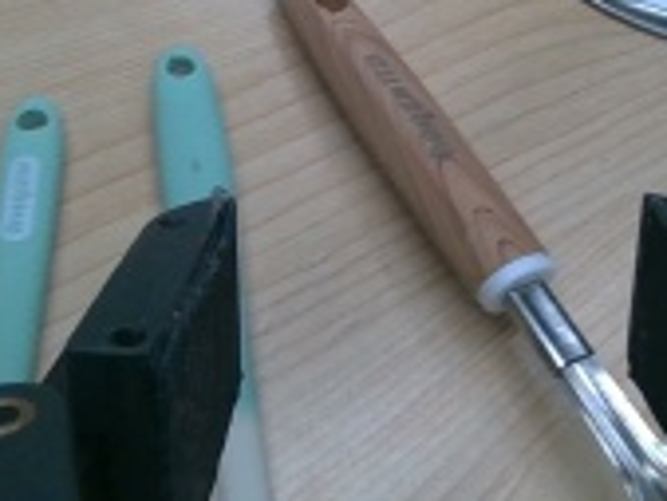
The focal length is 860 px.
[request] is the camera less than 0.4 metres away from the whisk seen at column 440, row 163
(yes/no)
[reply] yes
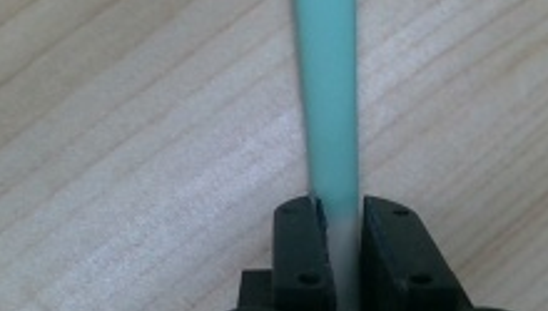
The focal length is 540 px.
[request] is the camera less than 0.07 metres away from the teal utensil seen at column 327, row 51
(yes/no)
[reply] no
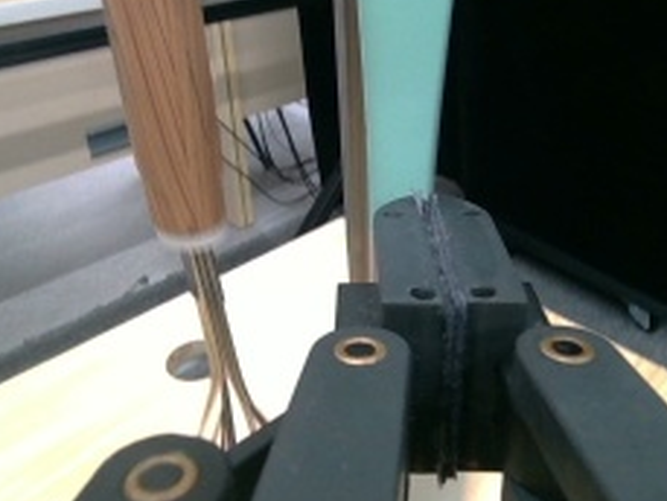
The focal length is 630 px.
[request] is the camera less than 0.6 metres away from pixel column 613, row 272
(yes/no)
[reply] no
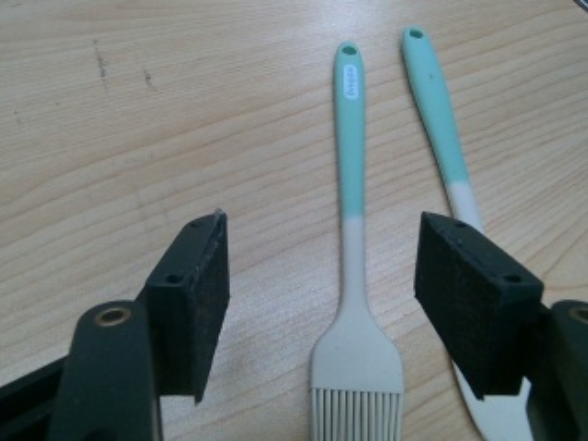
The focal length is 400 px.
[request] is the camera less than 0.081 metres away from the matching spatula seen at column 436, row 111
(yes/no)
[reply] no
